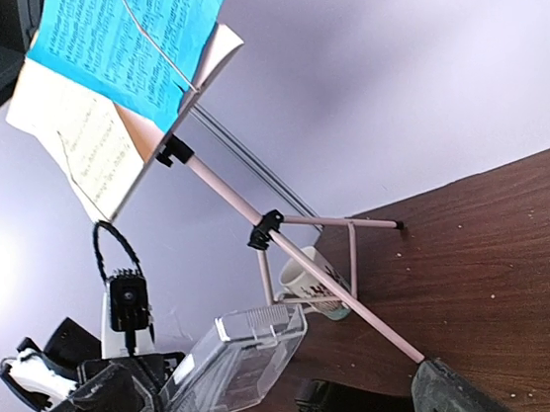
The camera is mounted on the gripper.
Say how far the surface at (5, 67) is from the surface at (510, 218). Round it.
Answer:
357 cm
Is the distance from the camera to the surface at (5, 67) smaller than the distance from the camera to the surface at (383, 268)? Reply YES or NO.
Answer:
NO
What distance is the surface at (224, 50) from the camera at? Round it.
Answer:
33 cm
